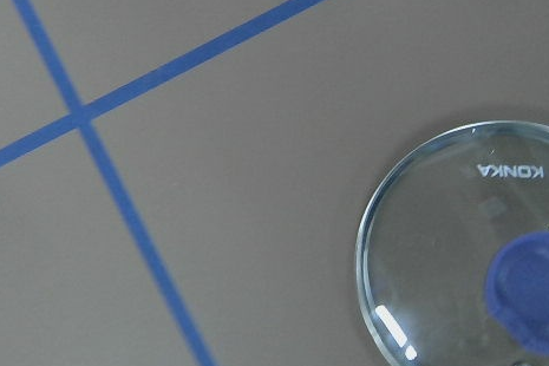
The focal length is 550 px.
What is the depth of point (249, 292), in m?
0.336
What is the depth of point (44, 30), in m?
0.348
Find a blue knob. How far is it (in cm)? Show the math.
Position in the image: (542, 283)
Endpoints: (543, 231), (543, 353)
Span in pixels = 353 - 231 = 122 px
Real span ≈ 6.1 cm
Distance from the camera = focal length · real span / span in pixels = 550 · 6.1 / 122 = 27.5 cm
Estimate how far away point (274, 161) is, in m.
0.337
